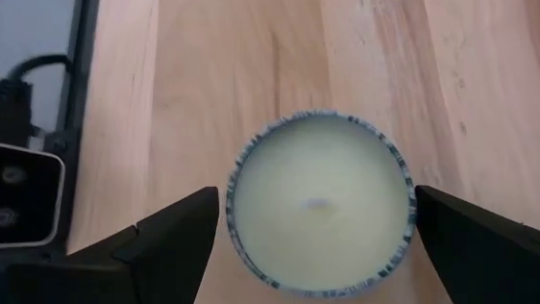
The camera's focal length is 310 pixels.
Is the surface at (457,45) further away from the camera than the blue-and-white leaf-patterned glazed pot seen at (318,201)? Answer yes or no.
Yes
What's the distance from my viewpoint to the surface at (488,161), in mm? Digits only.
115
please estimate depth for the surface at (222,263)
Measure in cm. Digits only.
13.7
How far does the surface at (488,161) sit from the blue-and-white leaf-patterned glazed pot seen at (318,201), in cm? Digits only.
7.0
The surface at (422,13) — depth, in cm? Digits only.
13.7
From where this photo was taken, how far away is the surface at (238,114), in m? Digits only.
0.152
